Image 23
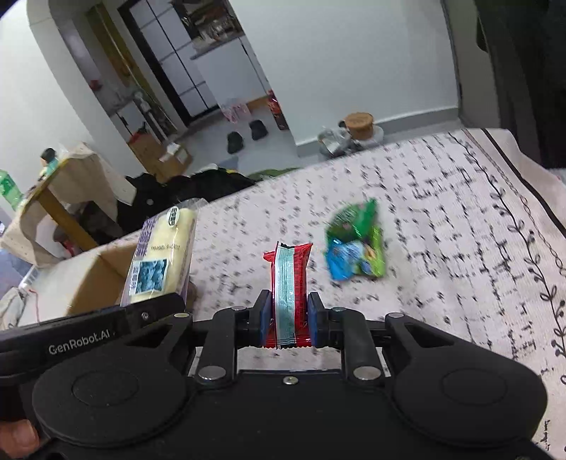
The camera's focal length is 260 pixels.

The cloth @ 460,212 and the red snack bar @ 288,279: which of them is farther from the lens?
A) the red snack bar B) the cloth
B) the cloth
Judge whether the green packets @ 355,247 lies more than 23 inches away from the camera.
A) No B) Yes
A) No
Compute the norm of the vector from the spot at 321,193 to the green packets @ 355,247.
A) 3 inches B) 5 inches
B) 5 inches
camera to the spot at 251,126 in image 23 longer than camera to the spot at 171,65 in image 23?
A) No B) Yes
A) No
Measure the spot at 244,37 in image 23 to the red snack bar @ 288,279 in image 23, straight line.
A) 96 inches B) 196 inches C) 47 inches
A) 96 inches
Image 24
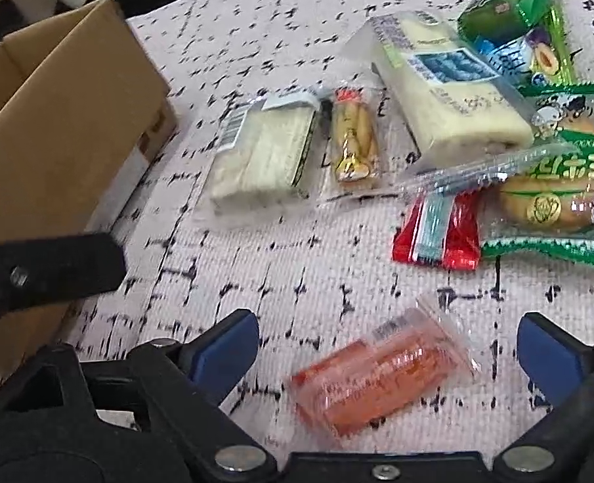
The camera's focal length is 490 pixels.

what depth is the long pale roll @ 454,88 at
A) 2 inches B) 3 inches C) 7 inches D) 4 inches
C) 7 inches
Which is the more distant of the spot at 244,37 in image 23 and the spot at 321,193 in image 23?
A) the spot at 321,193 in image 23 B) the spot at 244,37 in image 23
B) the spot at 244,37 in image 23
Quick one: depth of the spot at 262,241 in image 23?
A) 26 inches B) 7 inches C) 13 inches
C) 13 inches
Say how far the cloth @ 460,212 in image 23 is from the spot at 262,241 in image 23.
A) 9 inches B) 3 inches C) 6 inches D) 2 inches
A) 9 inches
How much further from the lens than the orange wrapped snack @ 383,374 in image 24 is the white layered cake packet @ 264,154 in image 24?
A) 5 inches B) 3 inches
B) 3 inches
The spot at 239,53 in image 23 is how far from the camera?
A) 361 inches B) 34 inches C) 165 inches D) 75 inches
D) 75 inches
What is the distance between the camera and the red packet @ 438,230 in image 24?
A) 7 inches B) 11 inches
A) 7 inches
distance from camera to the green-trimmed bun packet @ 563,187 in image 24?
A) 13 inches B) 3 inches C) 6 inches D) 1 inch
C) 6 inches
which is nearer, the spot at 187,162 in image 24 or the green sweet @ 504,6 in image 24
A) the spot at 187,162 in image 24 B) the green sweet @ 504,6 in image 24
B) the green sweet @ 504,6 in image 24
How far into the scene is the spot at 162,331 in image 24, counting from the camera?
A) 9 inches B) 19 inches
A) 9 inches
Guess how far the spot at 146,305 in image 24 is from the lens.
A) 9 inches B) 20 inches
A) 9 inches
